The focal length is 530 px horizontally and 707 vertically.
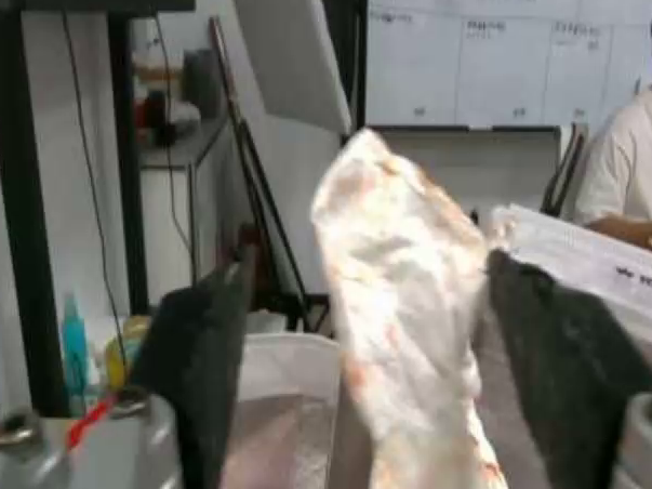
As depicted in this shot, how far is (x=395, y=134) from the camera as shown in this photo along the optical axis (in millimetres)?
2875

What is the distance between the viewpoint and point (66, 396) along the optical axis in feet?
2.957

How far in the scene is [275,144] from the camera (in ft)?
9.359

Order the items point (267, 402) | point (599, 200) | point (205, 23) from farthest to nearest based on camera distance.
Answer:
1. point (205, 23)
2. point (599, 200)
3. point (267, 402)

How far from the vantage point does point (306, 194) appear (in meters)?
2.904

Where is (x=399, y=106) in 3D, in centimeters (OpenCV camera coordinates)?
(37.4, -52.9, 272.4)

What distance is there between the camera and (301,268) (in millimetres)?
3034

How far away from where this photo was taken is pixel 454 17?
2.661m

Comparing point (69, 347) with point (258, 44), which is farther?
point (258, 44)

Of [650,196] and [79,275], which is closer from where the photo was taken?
[79,275]

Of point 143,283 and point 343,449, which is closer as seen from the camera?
point 343,449

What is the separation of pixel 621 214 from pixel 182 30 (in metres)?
2.049

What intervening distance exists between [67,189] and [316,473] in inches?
37.84

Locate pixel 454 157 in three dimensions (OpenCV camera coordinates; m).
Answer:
(0.719, -0.365, 2.963)

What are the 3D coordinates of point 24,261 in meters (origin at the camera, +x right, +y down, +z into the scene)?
(-0.463, 0.020, 0.804)

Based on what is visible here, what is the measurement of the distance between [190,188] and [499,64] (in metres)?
1.718

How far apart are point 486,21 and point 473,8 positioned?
8.6 cm

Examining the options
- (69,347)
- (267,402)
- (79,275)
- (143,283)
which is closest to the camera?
(267,402)

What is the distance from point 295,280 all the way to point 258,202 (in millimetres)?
439

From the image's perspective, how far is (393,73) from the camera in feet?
8.836

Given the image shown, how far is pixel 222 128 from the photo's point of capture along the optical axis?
2506 mm

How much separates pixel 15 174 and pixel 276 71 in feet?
3.820

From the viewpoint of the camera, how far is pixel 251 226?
295.4 cm
